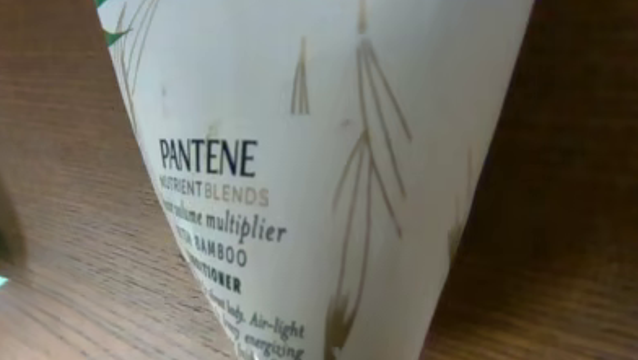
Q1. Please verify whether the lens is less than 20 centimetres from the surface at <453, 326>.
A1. yep

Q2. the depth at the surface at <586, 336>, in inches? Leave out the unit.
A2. 3.3

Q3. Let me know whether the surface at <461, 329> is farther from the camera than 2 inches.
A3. yep

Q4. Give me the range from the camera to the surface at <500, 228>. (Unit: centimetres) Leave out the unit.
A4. 8.7

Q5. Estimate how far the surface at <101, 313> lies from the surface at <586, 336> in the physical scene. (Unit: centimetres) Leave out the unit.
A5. 15.7

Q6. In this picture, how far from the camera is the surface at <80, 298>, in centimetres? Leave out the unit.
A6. 18.9

